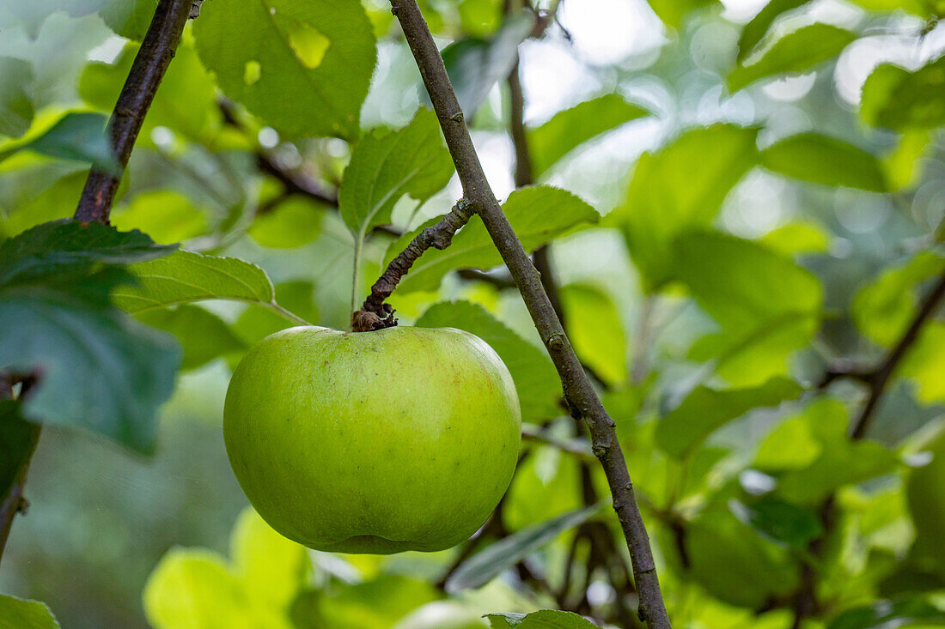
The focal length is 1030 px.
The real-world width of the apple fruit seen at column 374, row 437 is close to 0.075m.
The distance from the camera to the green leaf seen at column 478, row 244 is 0.304m.
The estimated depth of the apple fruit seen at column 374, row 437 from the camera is 0.254m.
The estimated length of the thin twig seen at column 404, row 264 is 0.047m.
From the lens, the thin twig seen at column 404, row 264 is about 0.284m away.
